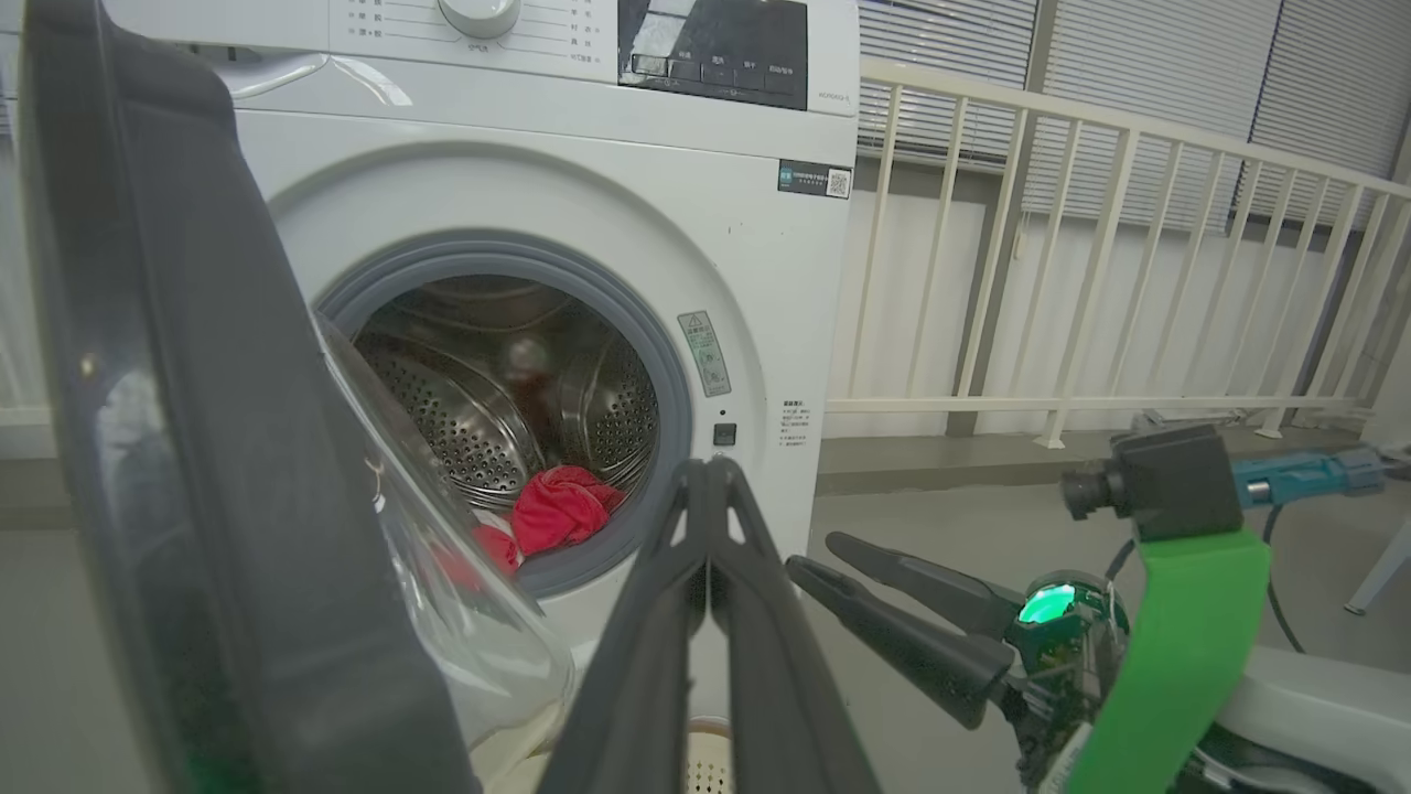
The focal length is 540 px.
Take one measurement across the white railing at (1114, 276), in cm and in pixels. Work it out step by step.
Physical span ≈ 76.2 cm
Opposite edges: (1094, 409), (1140, 116)
Span in pixels = sqrt((1140 - 1094)^2 + (409 - 116)^2) = 297 px
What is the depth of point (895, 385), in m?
1.625
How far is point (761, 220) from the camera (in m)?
0.434
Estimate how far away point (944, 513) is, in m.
1.386
